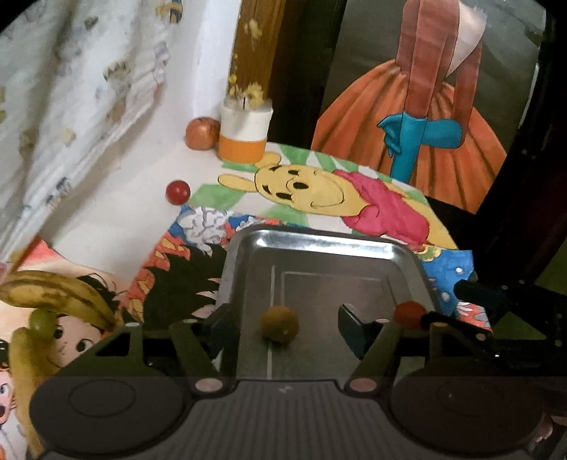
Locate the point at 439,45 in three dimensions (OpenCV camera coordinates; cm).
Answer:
(40.1, -52.0, 44.2)

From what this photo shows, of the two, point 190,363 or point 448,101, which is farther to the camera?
point 448,101

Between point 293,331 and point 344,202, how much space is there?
248mm

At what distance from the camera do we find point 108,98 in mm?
201

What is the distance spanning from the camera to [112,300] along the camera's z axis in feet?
0.609

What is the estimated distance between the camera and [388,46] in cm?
48.3

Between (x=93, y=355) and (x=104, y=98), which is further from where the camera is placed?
(x=104, y=98)

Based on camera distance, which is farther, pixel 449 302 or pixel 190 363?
pixel 449 302

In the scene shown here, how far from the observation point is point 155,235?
0.257 metres

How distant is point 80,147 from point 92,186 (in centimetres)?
7.2

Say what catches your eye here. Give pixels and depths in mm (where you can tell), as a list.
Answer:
- spotted yellow banana [57, 295]
- reddish apple [202, 133]: 414 mm
- green grape [43, 317]
- shallow rectangular steel tray [319, 244]: 281 mm
- white-and-orange jar [245, 136]: 383 mm
- small round brownish-yellow fruit [279, 324]: 183 mm

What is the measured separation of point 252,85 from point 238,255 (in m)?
0.224

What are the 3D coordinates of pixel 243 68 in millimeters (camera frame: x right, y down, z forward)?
(-76, -326, 399)

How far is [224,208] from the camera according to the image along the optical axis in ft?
1.030

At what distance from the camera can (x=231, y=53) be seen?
389 mm

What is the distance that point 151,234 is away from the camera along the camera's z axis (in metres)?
0.257

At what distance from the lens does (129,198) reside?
29.5cm

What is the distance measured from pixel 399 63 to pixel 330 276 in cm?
61.0
